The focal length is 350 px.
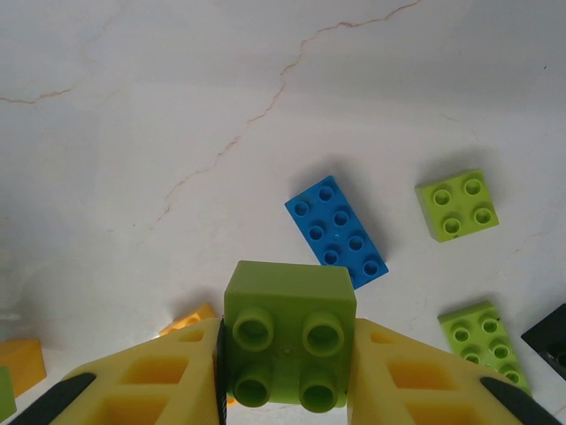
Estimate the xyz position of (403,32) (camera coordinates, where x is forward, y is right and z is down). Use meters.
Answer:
(0.198, 0.070, -0.103)

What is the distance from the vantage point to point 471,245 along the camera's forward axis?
0.203m

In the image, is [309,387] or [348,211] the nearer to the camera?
[309,387]

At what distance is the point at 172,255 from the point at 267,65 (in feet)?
0.455

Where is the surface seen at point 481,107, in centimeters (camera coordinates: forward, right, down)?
(19.5, 11.3, -5.9)

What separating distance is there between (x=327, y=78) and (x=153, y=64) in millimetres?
114

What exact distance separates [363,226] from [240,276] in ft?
0.451

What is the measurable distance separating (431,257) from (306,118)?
0.370 feet

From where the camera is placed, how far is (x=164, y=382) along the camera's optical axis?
72 mm

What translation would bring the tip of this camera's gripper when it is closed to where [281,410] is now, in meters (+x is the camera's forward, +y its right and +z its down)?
(0.142, -0.001, 0.101)

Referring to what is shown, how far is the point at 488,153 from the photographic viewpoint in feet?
0.645

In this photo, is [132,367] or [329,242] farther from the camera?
[329,242]

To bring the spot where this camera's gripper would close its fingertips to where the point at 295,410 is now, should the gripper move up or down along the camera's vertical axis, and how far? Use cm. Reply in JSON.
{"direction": "down", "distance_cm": 10.0}

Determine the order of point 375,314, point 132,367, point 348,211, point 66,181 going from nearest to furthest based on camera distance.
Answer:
1. point 132,367
2. point 348,211
3. point 375,314
4. point 66,181

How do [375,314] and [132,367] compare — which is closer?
[132,367]

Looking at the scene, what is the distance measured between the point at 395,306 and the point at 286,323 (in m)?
0.153

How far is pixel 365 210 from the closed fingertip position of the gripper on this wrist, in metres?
0.133

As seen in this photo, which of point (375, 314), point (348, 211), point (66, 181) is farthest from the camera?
point (66, 181)

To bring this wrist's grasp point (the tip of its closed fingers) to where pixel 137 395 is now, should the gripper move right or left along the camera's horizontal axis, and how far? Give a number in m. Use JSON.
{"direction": "left", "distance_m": 0.026}

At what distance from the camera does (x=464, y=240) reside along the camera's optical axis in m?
0.204

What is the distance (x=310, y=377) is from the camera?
82 mm

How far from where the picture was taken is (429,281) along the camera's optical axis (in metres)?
0.210

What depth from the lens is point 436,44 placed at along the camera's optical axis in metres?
0.195

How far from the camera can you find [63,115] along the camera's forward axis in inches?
9.50

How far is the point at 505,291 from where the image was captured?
203 millimetres

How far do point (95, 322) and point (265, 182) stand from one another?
16.5cm

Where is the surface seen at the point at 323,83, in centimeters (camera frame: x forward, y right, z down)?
(20.9, 2.5, -7.7)
